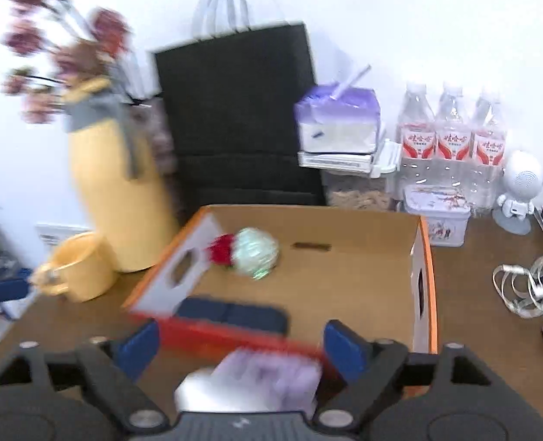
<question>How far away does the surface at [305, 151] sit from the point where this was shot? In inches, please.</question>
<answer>16.6 in.</answer>
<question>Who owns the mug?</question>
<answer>I can't tell who owns the mug from the photo.</answer>
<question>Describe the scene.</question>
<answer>An open box with a few items inside sits on a brown tabletop, with a dark gripper in the foreground. Behind and around it are a black paper bag, a yellow vase with flowers, a mug, clear bottles and a white cable. The wall behind is white.</answer>
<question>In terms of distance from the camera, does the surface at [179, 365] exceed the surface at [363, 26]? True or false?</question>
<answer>False.</answer>
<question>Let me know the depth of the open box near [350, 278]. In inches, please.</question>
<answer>16.8 in.</answer>
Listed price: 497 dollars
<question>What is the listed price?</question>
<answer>497 dollars</answer>
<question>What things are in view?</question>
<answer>Open box, bottles, mug, vase with flowers, black bag, tissue pack, small container, white cable, gripper.</answer>
